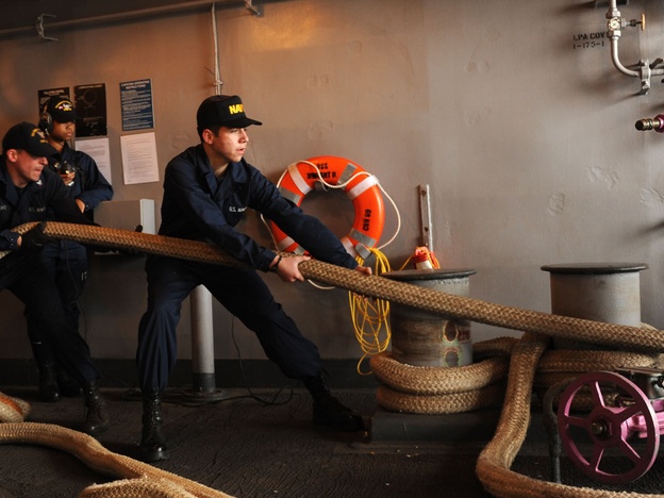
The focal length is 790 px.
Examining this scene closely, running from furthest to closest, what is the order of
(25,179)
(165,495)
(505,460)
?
(25,179), (505,460), (165,495)

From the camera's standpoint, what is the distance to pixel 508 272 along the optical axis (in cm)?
448

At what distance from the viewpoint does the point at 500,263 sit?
4475 millimetres

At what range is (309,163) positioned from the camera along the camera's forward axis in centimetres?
451

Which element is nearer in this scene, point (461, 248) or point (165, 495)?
point (165, 495)

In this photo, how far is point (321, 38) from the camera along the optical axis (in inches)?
181

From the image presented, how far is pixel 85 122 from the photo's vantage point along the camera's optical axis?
495 centimetres

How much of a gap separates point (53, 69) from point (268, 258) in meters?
2.60

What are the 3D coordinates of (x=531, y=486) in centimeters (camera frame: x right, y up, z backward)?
(57, -69, -236)

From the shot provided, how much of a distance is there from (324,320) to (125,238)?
56.1 inches

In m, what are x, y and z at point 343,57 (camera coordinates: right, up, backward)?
(0.06, 1.10, -4.59)

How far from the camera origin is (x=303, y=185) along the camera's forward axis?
450cm

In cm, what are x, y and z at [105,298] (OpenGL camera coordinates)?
(-146, -32, -499)

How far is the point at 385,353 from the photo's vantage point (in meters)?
3.53

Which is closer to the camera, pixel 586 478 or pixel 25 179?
pixel 586 478

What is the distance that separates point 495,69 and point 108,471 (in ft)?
9.67

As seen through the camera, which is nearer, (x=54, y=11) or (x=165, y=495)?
(x=165, y=495)

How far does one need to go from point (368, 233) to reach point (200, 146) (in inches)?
47.1

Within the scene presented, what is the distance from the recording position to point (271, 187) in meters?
3.77

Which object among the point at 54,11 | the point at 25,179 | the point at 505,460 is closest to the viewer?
the point at 505,460

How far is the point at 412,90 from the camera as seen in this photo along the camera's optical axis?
178 inches

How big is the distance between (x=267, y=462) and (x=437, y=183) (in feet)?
6.79

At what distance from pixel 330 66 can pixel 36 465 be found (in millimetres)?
2724
